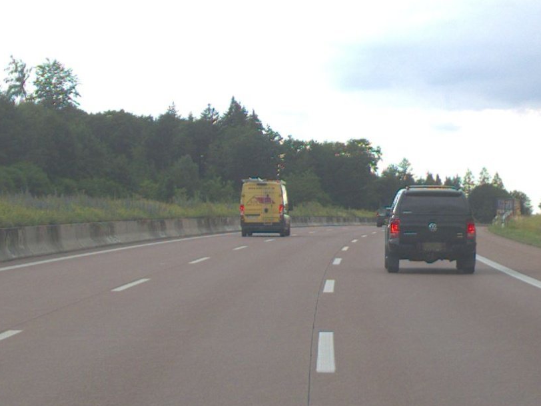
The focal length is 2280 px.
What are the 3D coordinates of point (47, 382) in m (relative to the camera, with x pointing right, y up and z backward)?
(-1.80, -1.44, -18.50)

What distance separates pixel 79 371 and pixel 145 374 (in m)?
0.56

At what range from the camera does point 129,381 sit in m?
18.7

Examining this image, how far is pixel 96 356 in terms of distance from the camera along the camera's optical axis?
21.4 meters

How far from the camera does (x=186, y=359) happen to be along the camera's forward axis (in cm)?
2133

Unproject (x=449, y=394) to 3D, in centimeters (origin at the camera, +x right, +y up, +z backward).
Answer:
(139, -148, -1771)

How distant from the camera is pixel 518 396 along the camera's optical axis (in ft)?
57.5

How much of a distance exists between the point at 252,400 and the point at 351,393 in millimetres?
1050

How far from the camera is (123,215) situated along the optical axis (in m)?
79.2

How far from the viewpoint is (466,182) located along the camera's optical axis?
47225 millimetres

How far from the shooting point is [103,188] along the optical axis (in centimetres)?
7803

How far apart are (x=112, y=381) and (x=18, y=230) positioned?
38.2 m

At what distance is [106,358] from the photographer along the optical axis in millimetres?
21269

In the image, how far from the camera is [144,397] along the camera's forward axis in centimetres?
1711

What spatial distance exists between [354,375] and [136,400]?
310cm

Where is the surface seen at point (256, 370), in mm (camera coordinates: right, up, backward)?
(-118, -1433, -19661)
